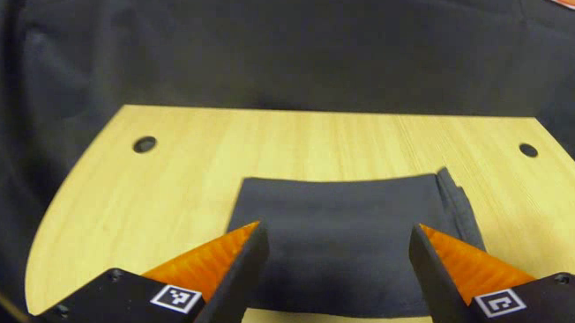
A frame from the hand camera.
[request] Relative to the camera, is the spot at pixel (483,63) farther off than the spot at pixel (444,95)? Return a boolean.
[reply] False
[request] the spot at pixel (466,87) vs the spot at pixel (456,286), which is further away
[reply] The spot at pixel (466,87)
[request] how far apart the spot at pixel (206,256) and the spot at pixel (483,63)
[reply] Approx. 54.4 cm
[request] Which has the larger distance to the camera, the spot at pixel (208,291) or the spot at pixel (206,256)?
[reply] The spot at pixel (206,256)
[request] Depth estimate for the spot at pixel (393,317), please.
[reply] Approx. 27.0 cm
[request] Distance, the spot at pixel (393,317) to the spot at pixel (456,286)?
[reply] Approx. 24.8 cm
